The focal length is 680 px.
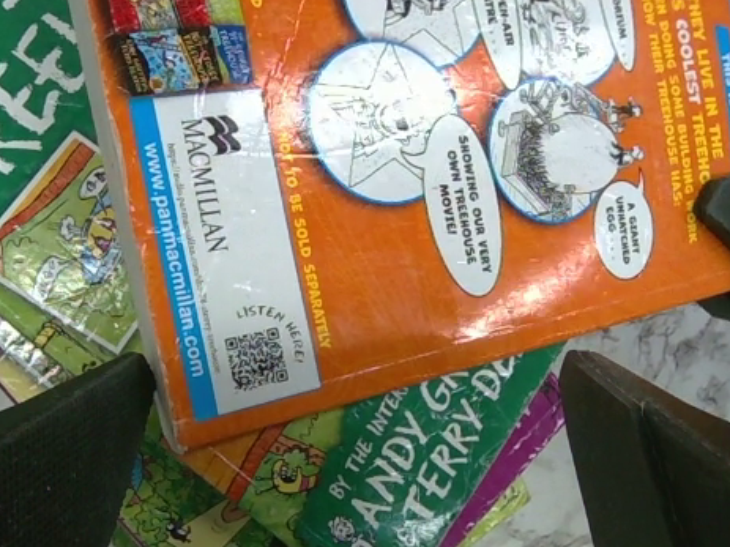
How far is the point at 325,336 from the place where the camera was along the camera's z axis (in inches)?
6.02

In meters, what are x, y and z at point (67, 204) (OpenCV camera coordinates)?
(-0.069, -0.016, 0.161)

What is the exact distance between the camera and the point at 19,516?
0.309 feet

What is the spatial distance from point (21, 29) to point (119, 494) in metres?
0.109

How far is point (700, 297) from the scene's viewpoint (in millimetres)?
196

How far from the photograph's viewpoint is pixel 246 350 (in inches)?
5.78

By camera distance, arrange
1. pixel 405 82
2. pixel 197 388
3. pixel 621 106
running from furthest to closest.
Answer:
pixel 621 106, pixel 405 82, pixel 197 388

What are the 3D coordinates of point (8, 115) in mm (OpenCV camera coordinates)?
(-82, -36, 159)

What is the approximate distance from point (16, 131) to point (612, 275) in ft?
0.500

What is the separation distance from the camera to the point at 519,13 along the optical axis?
0.176 m

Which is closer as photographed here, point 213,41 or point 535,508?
point 213,41

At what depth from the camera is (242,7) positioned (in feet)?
0.494

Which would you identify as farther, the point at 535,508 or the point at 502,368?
the point at 535,508

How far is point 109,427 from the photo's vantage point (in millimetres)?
125

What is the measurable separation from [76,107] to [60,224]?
1.11 inches

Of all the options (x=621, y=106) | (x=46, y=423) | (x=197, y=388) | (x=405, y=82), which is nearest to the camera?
(x=46, y=423)

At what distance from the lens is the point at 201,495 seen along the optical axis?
7.23 inches

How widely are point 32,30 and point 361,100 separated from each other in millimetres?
79

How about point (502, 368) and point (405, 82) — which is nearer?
point (405, 82)

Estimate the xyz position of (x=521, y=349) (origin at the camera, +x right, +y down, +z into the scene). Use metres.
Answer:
(0.039, 0.019, 0.171)

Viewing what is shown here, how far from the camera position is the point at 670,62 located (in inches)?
7.60

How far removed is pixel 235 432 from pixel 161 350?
2.3cm

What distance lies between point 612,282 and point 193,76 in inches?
4.65
